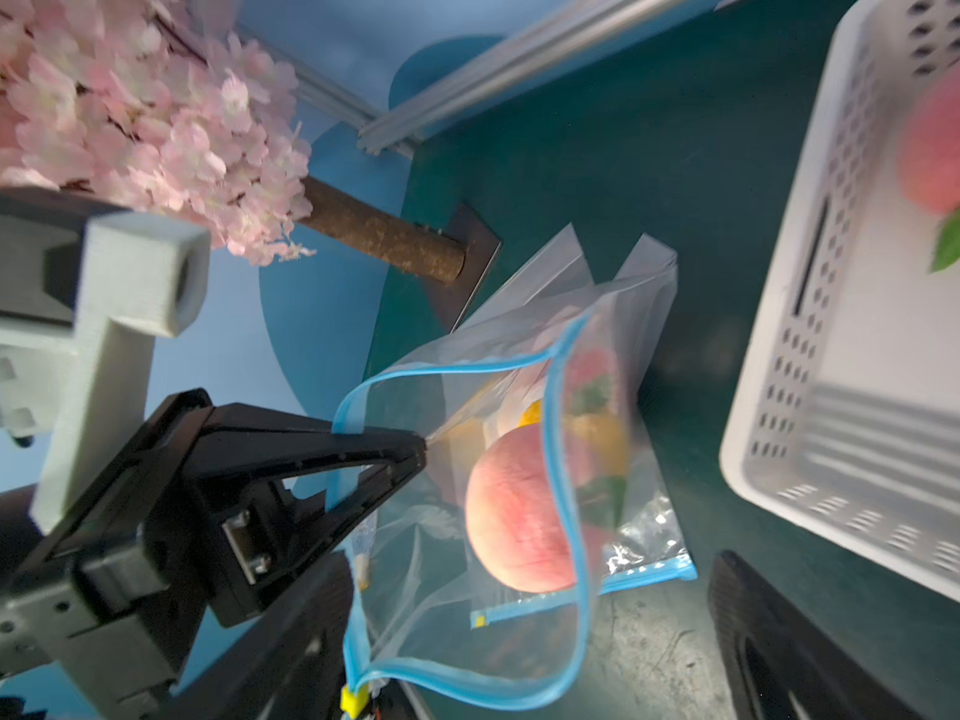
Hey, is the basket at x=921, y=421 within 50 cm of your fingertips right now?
yep
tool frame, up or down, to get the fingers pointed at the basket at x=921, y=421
down
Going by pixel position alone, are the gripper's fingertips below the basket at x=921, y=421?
yep
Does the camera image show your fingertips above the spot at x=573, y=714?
yep
